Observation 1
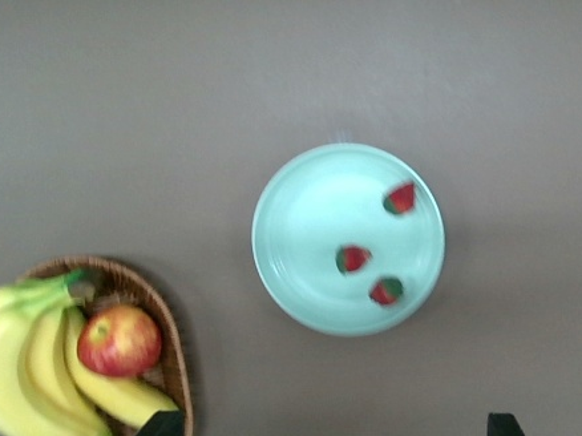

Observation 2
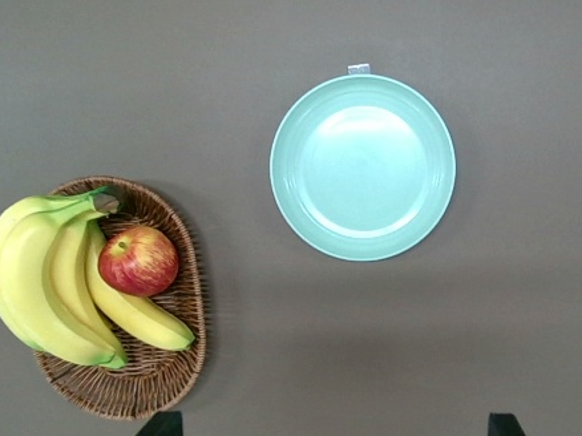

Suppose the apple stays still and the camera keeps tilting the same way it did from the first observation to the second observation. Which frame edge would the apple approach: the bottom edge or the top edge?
the top edge
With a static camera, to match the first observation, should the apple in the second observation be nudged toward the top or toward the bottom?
toward the bottom
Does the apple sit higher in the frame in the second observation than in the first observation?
yes
